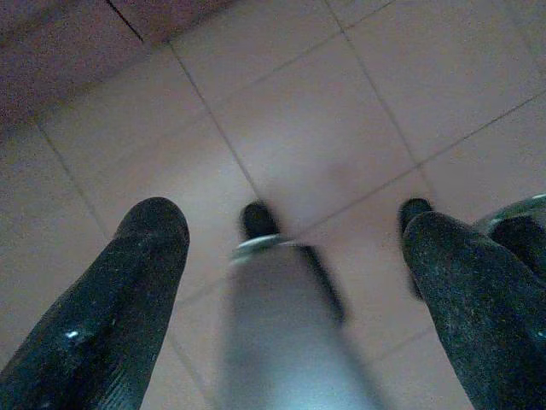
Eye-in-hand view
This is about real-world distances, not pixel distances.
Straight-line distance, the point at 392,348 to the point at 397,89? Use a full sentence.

The actual distance between the point at 392,348 and the point at 397,89 is close to 19.5 inches.

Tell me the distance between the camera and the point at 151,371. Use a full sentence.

Seen from the camera, the point at 151,371 lies at a depth of 3.0 inches.

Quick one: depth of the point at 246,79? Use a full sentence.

The range from the camera to the point at 246,79 is 25.2 inches.

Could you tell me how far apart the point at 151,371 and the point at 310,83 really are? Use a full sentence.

The direct distance between the point at 151,371 and the point at 310,83 works out to 25.1 inches.

